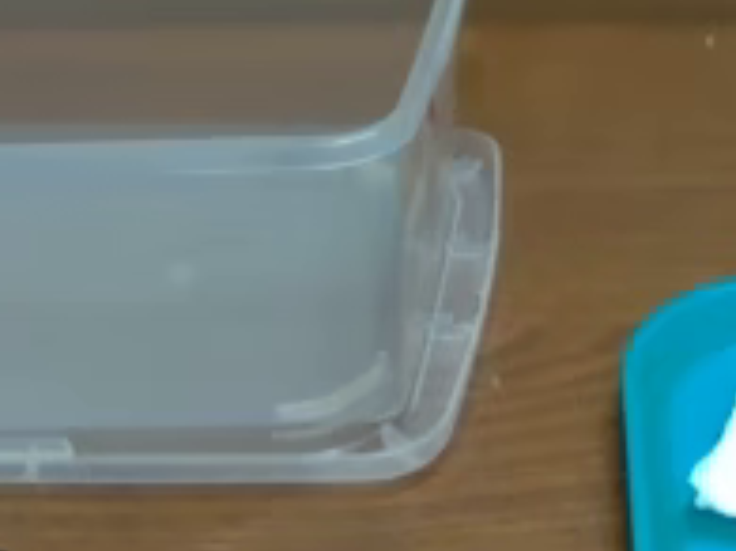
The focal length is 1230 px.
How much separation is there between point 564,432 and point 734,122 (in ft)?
0.668

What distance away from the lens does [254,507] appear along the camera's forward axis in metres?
0.351

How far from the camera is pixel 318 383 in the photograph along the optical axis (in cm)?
37.2

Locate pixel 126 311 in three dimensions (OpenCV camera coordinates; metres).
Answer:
(-0.065, 0.009, 0.366)

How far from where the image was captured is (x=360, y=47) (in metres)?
0.466

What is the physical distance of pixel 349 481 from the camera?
0.353 metres

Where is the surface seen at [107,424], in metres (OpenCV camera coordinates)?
(-0.072, 0.042, 0.379)

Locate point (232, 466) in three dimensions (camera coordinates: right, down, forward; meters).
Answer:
(-0.035, 0.052, 0.357)

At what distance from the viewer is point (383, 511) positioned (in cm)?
34.2

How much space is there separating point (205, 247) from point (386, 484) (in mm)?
82

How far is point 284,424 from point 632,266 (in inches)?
5.24

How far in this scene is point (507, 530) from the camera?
1.082ft

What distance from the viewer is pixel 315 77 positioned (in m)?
0.482

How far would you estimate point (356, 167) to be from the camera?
0.997 ft

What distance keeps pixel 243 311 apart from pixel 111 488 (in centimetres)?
6.0

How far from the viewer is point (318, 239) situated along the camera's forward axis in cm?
33.0
